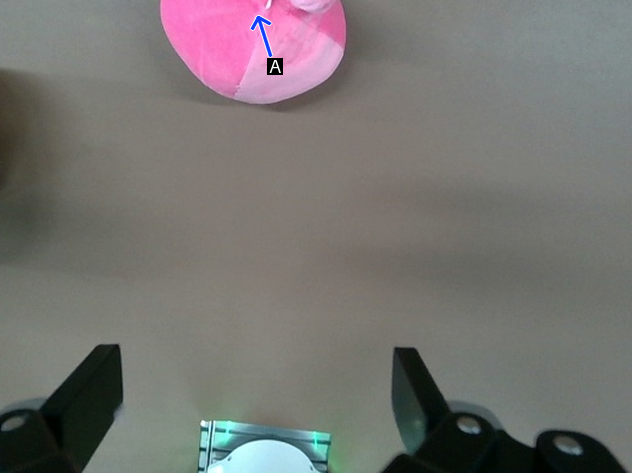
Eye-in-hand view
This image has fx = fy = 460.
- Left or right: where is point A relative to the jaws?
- From what I can see, left.
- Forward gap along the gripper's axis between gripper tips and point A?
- Roughly 240 millimeters.
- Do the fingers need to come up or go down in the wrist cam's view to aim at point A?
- Direction: up.
